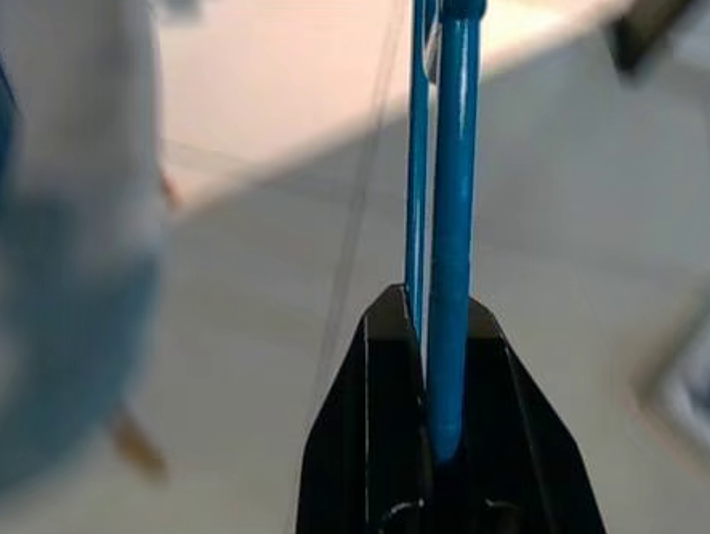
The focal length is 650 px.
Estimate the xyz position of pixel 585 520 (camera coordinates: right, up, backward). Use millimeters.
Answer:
(23, -25, -66)

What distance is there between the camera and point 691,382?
2.856 ft

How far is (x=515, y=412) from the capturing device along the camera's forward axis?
0.074 m

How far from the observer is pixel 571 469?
2.75 inches

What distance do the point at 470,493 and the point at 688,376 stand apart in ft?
3.039

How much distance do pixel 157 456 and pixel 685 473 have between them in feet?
2.242

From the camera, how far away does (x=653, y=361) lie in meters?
0.921

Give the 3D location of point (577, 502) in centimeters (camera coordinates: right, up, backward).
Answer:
(2.3, -2.4, -6.7)

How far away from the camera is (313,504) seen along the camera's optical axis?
0.069 meters

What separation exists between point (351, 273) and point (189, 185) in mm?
258

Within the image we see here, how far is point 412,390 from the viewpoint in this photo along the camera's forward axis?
0.252ft

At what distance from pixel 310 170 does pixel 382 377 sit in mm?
881

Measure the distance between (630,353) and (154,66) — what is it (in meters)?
0.749

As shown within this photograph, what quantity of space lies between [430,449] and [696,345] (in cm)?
96.6

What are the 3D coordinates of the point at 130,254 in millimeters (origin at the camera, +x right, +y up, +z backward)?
(-156, 10, -452)

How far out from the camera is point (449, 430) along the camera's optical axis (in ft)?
0.230

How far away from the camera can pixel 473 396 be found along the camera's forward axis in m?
0.076

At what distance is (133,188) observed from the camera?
0.465 meters
